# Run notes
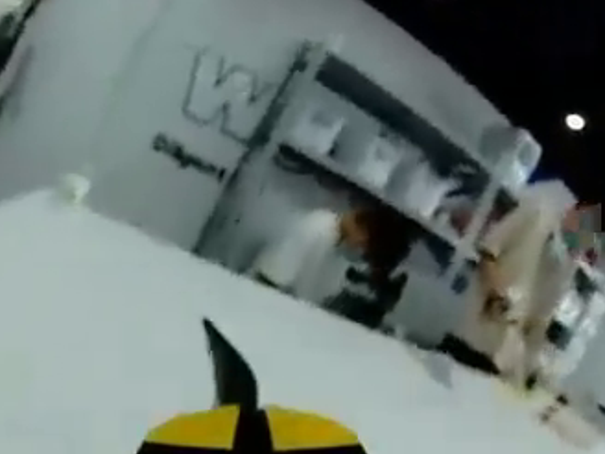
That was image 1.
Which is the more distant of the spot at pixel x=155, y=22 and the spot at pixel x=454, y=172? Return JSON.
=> {"result": "spot at pixel x=454, y=172"}
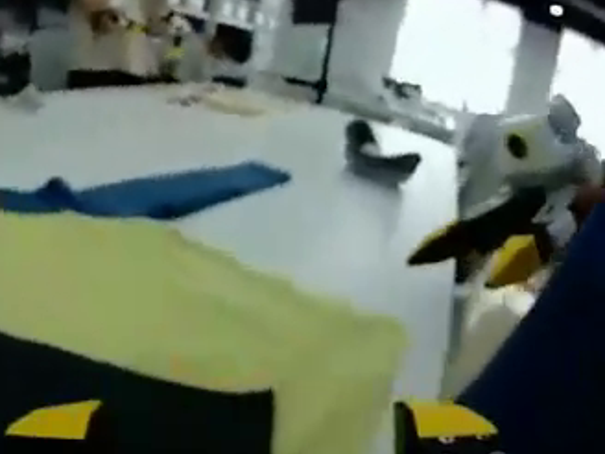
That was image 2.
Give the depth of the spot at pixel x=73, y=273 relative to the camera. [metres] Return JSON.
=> {"result_m": 0.27}
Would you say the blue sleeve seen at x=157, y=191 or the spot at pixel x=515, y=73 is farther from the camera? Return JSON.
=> {"result": "spot at pixel x=515, y=73"}
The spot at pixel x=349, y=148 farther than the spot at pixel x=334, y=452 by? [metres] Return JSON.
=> {"result_m": 0.60}
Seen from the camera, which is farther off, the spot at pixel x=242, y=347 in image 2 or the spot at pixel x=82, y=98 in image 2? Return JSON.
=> {"result": "spot at pixel x=82, y=98 in image 2"}
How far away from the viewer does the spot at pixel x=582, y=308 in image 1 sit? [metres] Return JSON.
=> {"result_m": 3.49}
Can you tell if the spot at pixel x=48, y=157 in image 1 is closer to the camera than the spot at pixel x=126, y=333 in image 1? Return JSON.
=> {"result": false}
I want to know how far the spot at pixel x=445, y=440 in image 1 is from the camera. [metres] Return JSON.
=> {"result_m": 0.57}
